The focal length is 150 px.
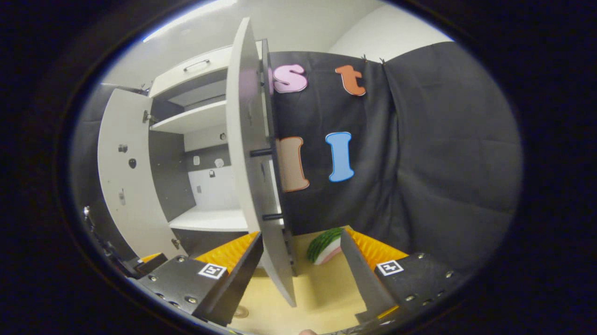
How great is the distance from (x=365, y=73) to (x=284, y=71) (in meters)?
0.512

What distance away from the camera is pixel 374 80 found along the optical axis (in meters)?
0.702

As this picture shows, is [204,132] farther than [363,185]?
No

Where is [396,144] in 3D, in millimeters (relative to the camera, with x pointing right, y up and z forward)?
(596, 162, 767)

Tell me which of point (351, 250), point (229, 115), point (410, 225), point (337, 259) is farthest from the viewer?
point (410, 225)

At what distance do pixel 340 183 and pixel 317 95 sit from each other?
0.554 m

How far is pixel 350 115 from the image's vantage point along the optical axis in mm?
740

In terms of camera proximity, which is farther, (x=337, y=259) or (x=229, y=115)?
(x=337, y=259)

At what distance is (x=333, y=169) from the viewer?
0.768 m

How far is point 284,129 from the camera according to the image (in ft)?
2.379

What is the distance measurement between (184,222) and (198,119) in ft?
1.541

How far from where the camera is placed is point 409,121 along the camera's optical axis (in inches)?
25.59

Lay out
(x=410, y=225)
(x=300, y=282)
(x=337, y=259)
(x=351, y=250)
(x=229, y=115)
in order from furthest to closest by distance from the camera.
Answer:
(x=410, y=225), (x=337, y=259), (x=300, y=282), (x=229, y=115), (x=351, y=250)

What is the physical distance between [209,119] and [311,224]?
0.803m

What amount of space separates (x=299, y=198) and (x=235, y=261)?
2.311 feet

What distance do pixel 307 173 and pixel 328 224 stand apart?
372 mm

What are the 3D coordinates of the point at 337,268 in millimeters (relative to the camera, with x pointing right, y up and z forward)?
(165, -491, 486)

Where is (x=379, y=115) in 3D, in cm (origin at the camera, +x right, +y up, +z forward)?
(47.0, 34.5, 73.2)

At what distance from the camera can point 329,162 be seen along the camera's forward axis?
2.498 feet

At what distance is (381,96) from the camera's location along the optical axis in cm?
71.6

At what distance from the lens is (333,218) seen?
0.805 m

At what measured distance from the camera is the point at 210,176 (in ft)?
2.125

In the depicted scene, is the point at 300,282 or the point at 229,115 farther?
the point at 300,282
